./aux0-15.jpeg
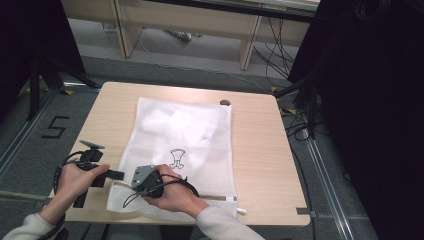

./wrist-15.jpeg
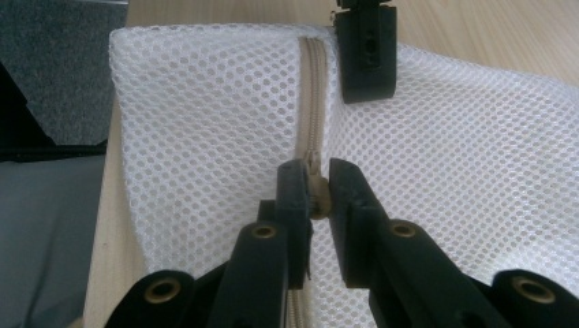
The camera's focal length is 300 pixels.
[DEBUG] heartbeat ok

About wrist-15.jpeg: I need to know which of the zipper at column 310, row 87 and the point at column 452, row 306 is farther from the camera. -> zipper at column 310, row 87
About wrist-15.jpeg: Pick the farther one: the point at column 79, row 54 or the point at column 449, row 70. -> point at column 79, row 54
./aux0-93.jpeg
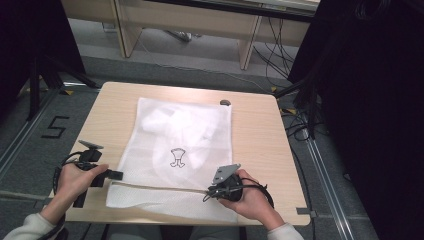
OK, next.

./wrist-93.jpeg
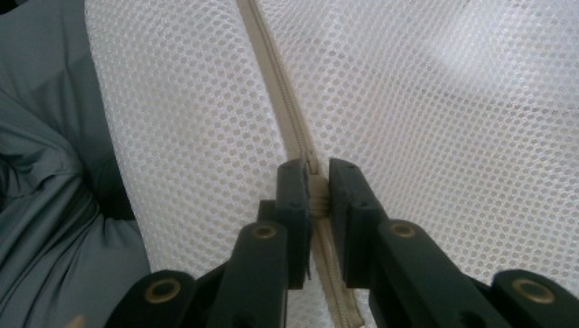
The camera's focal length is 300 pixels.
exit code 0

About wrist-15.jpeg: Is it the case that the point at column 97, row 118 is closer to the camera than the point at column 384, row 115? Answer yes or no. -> no
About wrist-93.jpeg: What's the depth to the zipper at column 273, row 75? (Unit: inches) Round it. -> 4
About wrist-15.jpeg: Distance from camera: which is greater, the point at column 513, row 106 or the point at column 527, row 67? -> point at column 527, row 67
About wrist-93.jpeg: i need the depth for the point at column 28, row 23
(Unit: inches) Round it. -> 10
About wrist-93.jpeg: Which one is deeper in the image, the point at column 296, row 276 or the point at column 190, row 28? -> point at column 190, row 28
